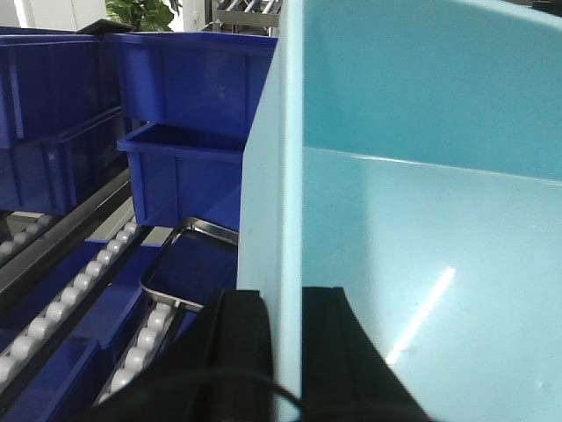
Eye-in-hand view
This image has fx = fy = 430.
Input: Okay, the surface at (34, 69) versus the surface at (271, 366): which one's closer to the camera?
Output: surface at (271, 366)
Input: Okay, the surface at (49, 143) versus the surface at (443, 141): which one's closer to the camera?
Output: surface at (443, 141)
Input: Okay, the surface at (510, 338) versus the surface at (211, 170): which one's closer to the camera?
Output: surface at (510, 338)
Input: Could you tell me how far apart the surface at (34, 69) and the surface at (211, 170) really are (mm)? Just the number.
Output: 323
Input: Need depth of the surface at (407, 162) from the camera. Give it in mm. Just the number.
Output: 244
